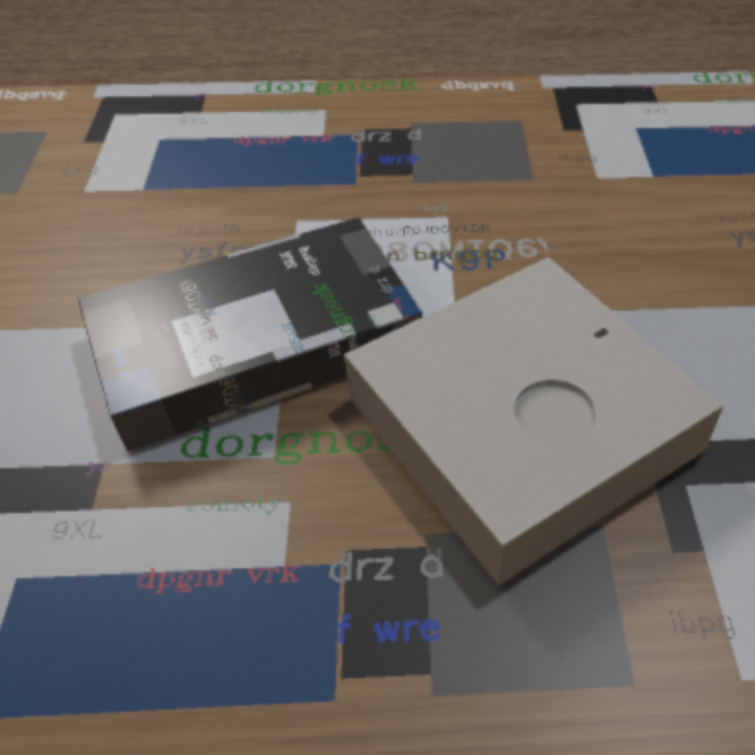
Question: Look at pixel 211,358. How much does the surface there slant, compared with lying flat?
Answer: approximately 0 degrees

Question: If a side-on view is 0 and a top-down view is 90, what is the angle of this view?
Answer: approximately 49 degrees

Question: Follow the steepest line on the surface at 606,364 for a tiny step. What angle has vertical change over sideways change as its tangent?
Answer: approximately 0 degrees

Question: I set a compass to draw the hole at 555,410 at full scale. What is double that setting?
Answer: approximately 4.2 centimeters

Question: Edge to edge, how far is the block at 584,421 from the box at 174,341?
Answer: approximately 0.9 centimeters

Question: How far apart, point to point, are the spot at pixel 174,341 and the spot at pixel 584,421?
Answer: approximately 23.4 centimeters

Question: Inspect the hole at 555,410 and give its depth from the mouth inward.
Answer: approximately 0.4 centimeters

